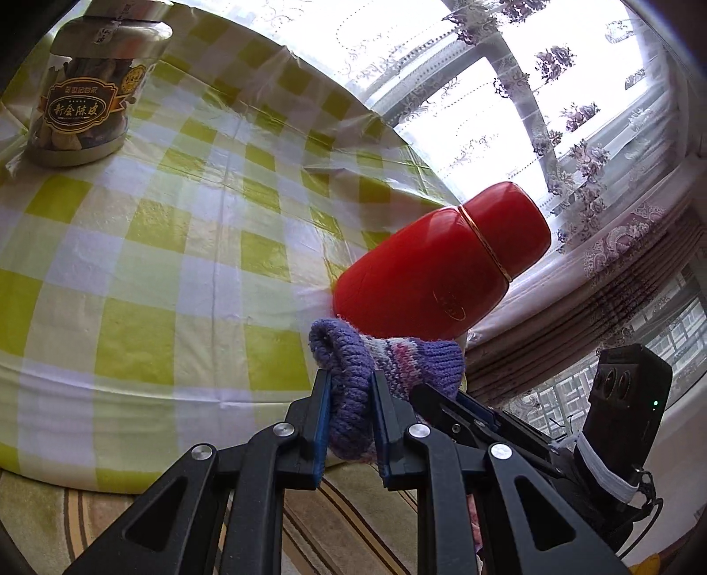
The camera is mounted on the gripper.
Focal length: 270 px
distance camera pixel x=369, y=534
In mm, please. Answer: 138 millimetres
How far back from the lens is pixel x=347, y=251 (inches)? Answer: 15.7 inches
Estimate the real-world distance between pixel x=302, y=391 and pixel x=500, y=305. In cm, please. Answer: 123.3 centimetres
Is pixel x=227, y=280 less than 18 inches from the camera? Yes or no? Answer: yes
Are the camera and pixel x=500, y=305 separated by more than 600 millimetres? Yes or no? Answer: yes
